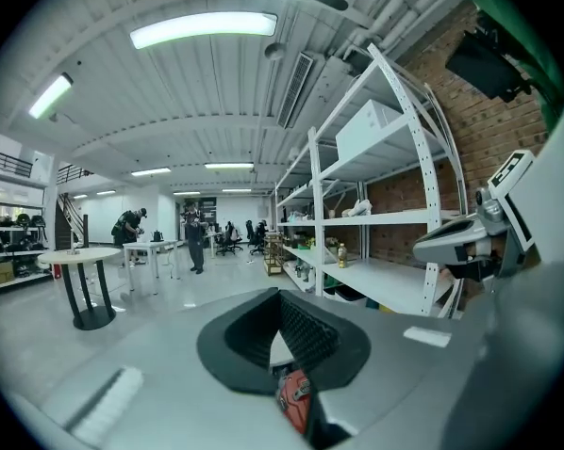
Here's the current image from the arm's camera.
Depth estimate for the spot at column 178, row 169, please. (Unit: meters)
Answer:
approximately 3.669 meters
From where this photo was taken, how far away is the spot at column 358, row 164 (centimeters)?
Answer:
approximately 95.9 centimeters
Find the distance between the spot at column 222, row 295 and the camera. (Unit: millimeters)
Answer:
approximately 1869 millimeters
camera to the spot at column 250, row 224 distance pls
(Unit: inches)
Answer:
approximately 198.2 inches
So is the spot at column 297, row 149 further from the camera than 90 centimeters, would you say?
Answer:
yes
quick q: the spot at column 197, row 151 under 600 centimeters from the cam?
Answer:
yes
